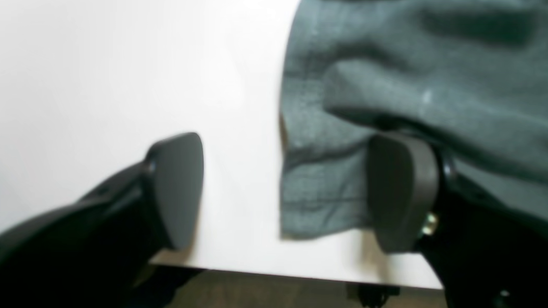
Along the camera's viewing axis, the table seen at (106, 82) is 11.5 centimetres out.
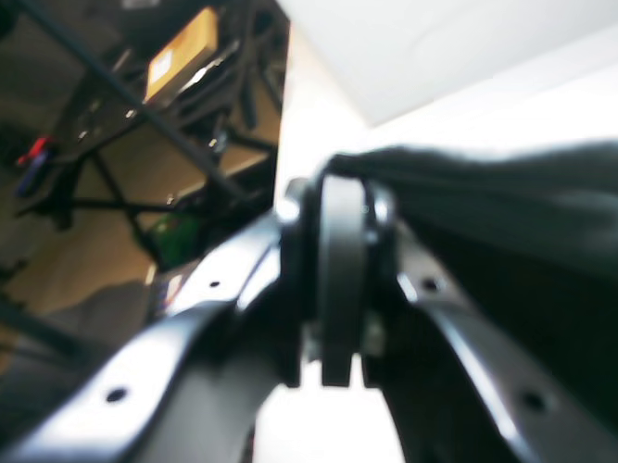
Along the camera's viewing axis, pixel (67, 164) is 114.0 centimetres out.
